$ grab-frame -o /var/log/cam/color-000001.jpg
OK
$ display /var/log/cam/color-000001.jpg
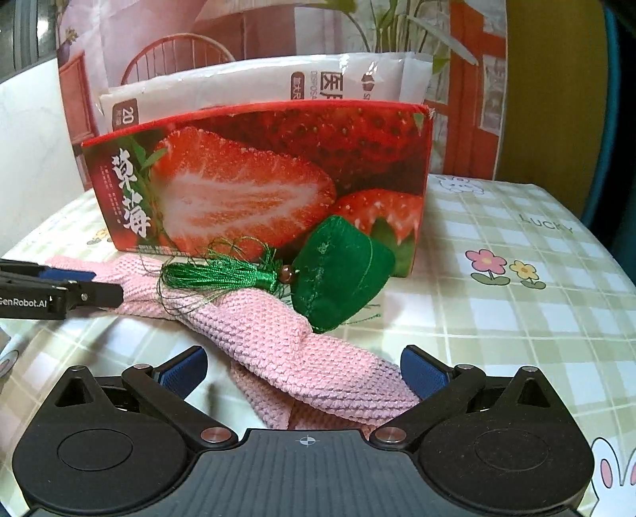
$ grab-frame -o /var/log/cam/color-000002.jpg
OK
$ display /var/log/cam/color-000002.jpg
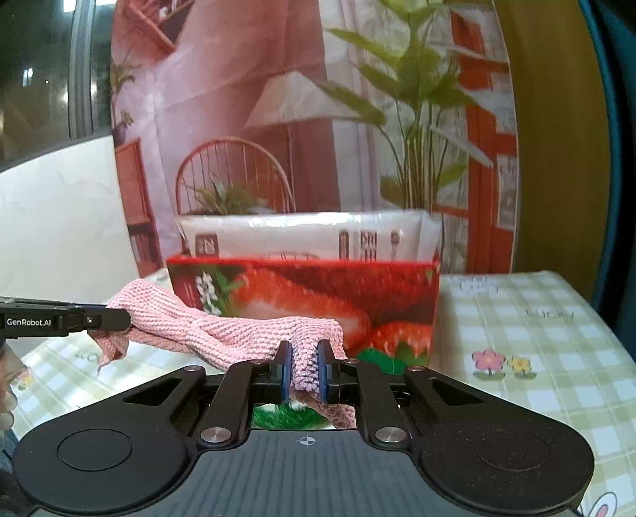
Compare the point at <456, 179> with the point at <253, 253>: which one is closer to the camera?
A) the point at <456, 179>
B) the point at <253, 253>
B
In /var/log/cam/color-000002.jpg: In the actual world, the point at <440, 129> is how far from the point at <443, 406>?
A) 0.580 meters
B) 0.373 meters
A
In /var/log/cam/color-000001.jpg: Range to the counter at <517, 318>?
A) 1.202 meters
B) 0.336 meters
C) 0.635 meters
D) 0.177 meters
D
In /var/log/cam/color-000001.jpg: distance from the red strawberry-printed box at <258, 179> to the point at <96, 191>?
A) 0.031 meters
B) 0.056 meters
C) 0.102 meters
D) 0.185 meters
D
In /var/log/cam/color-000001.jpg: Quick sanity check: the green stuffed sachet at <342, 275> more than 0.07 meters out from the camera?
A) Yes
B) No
A
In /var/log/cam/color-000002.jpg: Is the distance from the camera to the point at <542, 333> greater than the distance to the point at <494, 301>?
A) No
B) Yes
A
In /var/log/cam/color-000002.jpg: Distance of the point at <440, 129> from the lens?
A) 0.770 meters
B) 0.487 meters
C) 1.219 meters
B
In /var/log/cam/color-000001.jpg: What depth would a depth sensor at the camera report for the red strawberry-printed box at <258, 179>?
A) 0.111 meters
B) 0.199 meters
B
